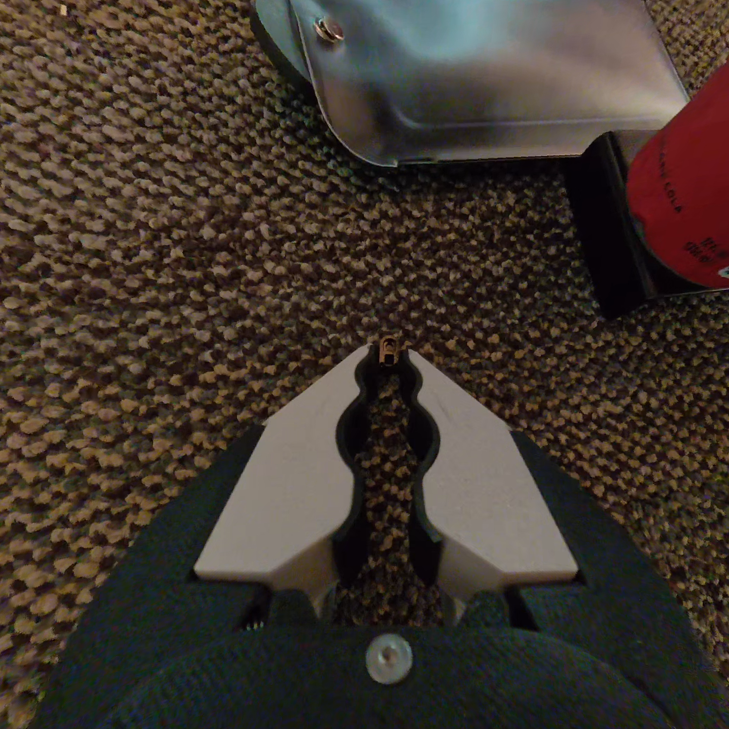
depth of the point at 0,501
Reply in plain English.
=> The distance between the lens and the point at 0,501 is 12.3 cm.
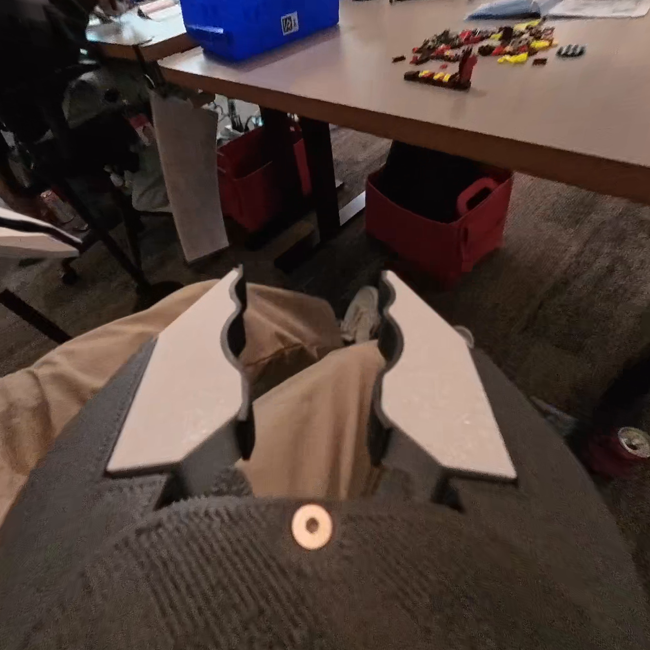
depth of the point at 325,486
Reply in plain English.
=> The distance between the lens and the point at 325,486 is 25.3 cm.
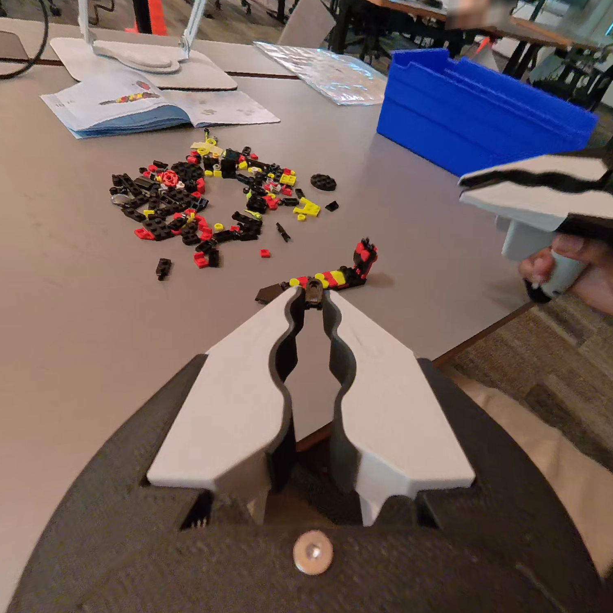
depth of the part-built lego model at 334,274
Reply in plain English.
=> The distance between the lens and the part-built lego model at 334,274 is 28.7 cm.
